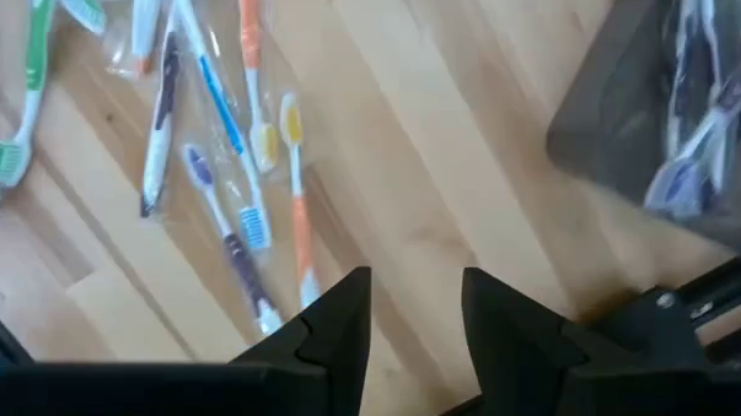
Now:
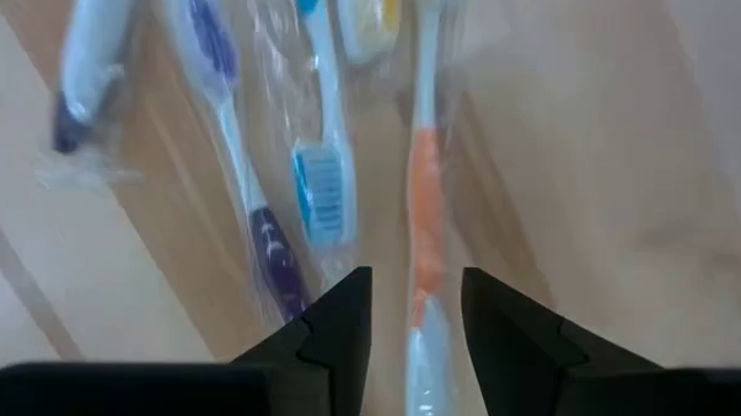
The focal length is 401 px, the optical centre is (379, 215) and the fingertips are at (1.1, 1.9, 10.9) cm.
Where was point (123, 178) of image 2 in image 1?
[169, 225]
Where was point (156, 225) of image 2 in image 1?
[185, 244]
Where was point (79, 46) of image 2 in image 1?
[148, 176]
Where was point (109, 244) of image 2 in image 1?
[166, 254]
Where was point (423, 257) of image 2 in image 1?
[302, 250]
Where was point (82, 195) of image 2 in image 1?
[154, 234]
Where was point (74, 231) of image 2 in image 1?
[151, 250]
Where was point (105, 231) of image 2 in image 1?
[163, 248]
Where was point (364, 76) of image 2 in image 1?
[267, 177]
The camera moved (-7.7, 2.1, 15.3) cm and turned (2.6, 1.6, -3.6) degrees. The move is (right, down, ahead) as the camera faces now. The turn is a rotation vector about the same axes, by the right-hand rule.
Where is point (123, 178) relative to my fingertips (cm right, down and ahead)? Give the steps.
Match in image 1: (169, 225)
Lens distortion: small
Without the rotation = (169, 225) rotated by (-2.6, -1.6, 3.6) degrees = (153, 230)
Shift in y = 230 - 178 = 52 px
Pixels from centre = 230 - 215 = 15 px
Depth = (focal length · move down - pixels from centre · move ahead) / shift = (401 · 2.1 - 15 · 15.3) / 52 = (842.1 - 229.5) / 52 = 612.6 / 52 = 11.8 cm
Right of the camera = (x - centre x) · depth / focal length = (123 - 379) · 11.8 / 401 = -7.5 cm
Down from the camera = (y - centre y) · depth / focal length = (178 - 215) · 11.8 / 401 = -1.1 cm
Offset = (right, down, depth) - fingertips = (-7.5, -1.1, 11.8) - (1.1, 1.9, 10.9) = (-8.6, -3.0, 0.9) cm
If I closed now, would that point be between the fingertips? no
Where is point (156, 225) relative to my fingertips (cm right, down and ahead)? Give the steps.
Match in image 1: (185, 244)
Lens distortion: small
Without the rotation = (185, 244) rotated by (-2.6, -1.6, 3.6) degrees = (168, 250)
Shift in y = 250 - 225 = 25 px
Pixels from centre = 250 - 215 = 35 px
Depth = (focal length · move down - pixels from centre · move ahead) / shift = (401 · 2.1 - 35 · 15.3) / 25 = (842.1 - 535.5) / 25 = 306.6 / 25 = 12.3 cm
Right of the camera = (x - centre x) · depth / focal length = (156 - 379) · 12.3 / 401 = -6.8 cm
Down from the camera = (y - centre y) · depth / focal length = (225 - 215) · 12.3 / 401 = 0.3 cm
Offset = (right, down, depth) - fingertips = (-6.8, 0.3, 12.3) - (1.1, 1.9, 10.9) = (-7.9, -1.6, 1.4) cm
If I closed now, would that point be between the fingertips? no
